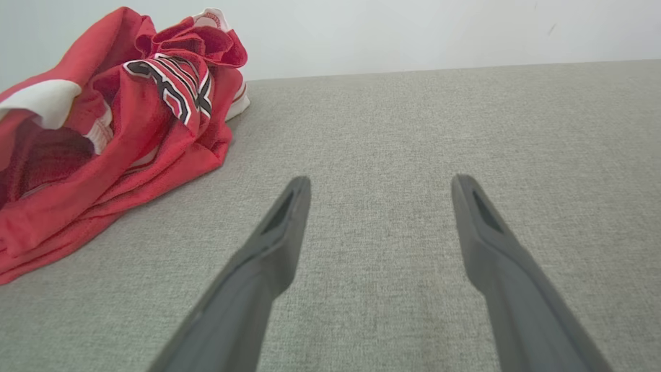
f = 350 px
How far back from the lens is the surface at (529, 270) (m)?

0.070

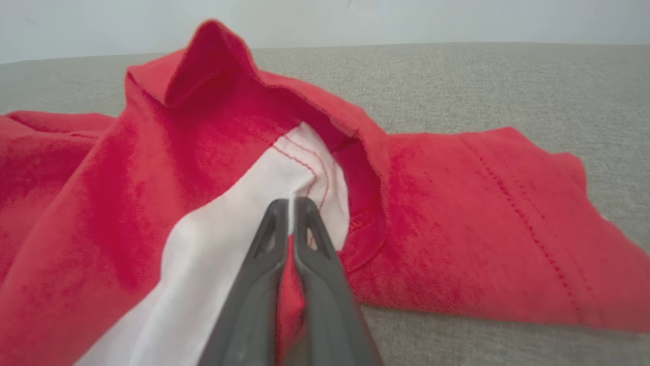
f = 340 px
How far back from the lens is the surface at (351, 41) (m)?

0.490

